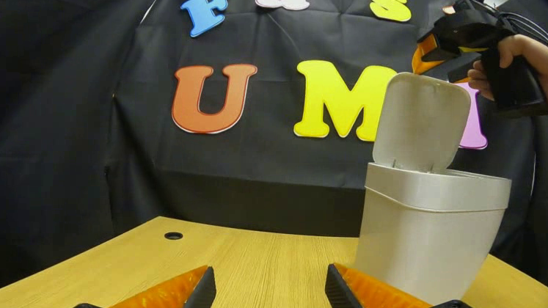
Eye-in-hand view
How far into the scene is the spot at pixel (345, 249), counting from the camera in cm? Tell me briefly.
Answer: Looks like 57.4 centimetres.
Which of the light wood-grain desktop at (261, 257) or the spot at pixel (366, 133) is the shorter distance from the camera? Tell me briefly.
Answer: The light wood-grain desktop at (261, 257) sits closer.
Along the camera's depth axis, how much farther is the spot at pixel (384, 247) than the spot at pixel (471, 202) in cm? Tell me briefly.
Answer: Depth difference is 7.4 centimetres.
closer one? the spot at pixel (225, 67) / the spot at pixel (470, 229)
Tell me briefly.
Answer: The spot at pixel (470, 229) is nearer.
Estimate the camera's range to the spot at pixel (168, 169). Use cm. Tell me briefly.
Answer: That's 72.2 centimetres.
Not the pixel distance, the real one: how far is the spot at pixel (470, 229) from the light wood-grain desktop at (261, 257) in cm? Tell me briefly.
Answer: Roughly 43.7 centimetres in a straight line.
